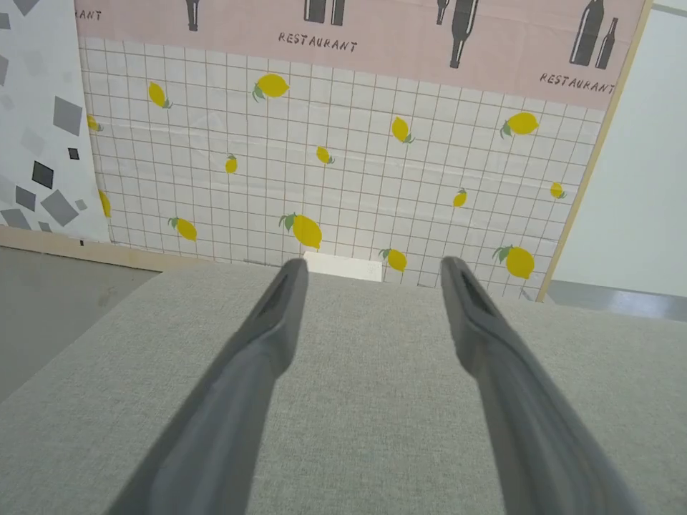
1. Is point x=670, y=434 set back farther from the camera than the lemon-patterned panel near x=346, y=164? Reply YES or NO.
NO
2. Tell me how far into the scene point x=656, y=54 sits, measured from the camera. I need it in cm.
82.8cm.
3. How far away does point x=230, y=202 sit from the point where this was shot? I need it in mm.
It's 940mm away.
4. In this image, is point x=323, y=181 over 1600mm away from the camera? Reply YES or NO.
NO
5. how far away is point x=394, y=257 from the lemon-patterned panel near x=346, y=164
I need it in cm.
Approximately 28.4cm.
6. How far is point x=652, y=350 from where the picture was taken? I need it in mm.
It's roughly 364mm from the lens.
